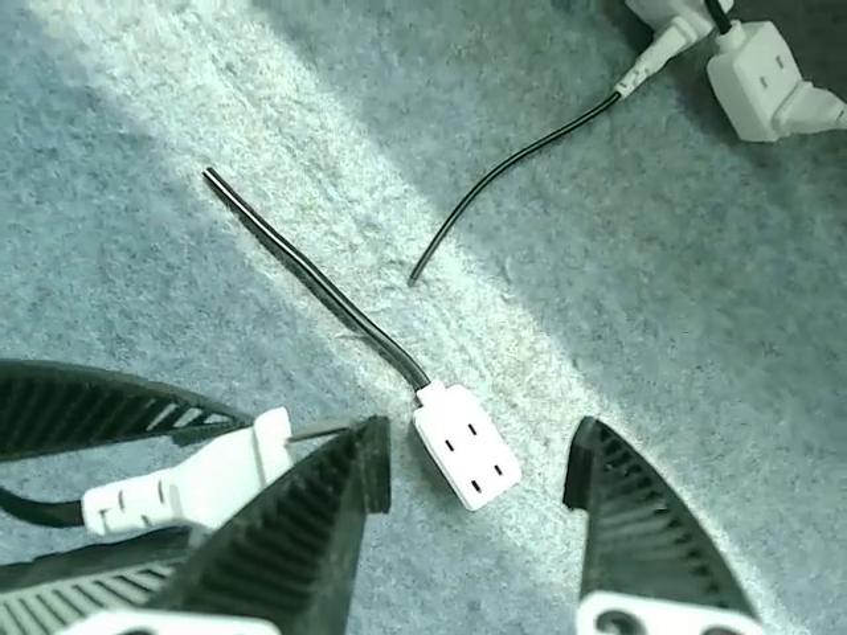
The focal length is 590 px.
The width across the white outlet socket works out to 1 inch.
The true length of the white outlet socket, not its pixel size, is 2 inches.
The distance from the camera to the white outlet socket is 10 inches.
